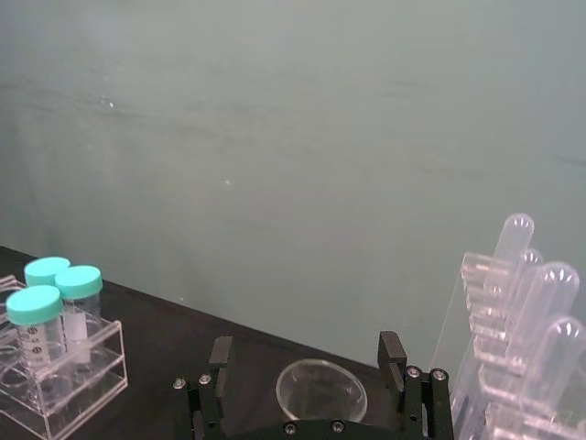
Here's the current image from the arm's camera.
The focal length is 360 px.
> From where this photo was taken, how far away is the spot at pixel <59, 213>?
104.7 cm
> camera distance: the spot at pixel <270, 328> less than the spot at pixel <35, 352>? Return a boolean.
False
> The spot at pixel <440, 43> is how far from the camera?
57.9 cm
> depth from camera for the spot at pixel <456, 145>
61.9 cm
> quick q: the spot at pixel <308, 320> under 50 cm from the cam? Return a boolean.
False
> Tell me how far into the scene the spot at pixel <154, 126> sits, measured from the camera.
83.1 cm
